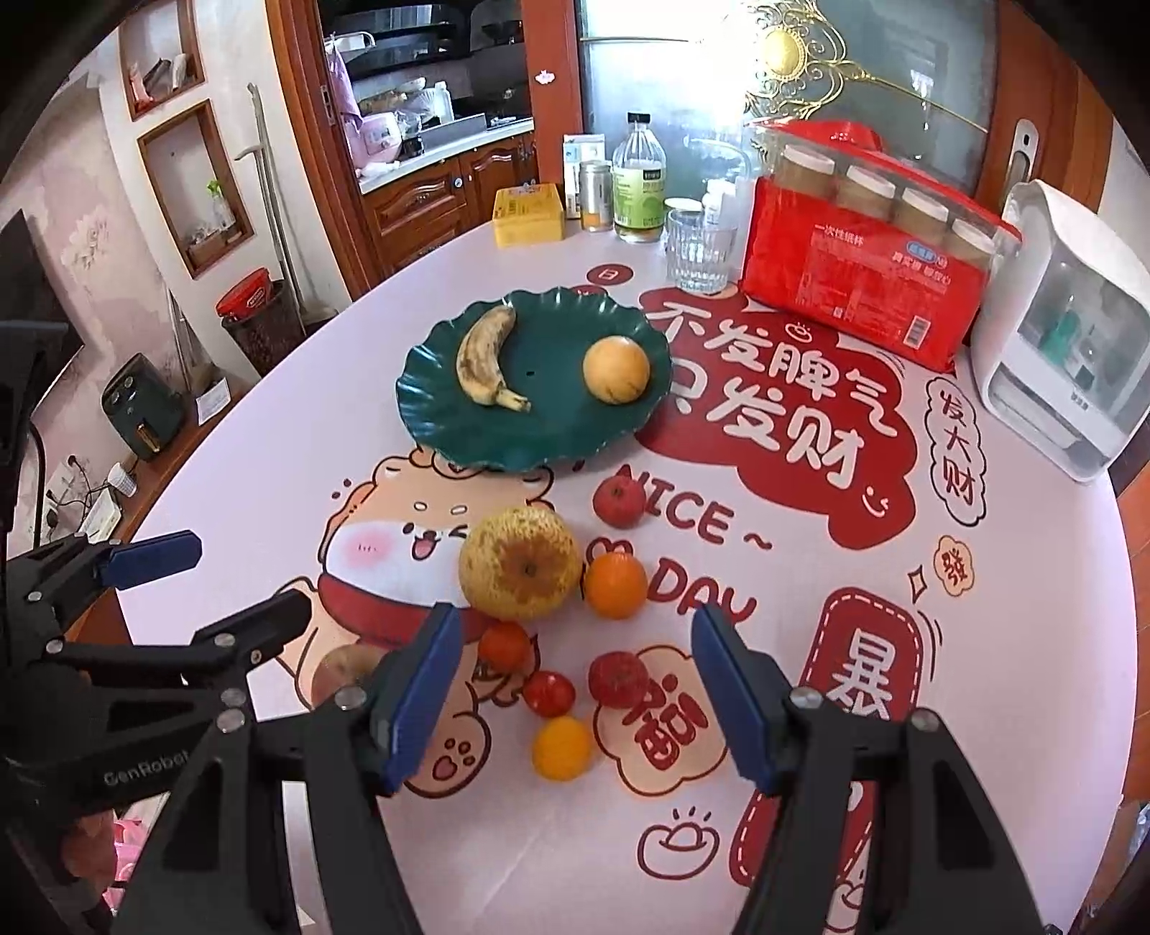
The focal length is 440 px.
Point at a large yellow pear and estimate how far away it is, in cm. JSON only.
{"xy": [521, 559], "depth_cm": 23.1}
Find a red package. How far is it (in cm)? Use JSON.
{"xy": [840, 267], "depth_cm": 35.8}
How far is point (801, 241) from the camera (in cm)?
36.0
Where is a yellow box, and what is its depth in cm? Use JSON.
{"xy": [529, 212], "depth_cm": 54.0}
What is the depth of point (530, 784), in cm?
20.9
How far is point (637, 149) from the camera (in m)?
0.451
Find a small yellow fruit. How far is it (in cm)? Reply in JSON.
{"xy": [617, 368], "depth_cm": 32.7}
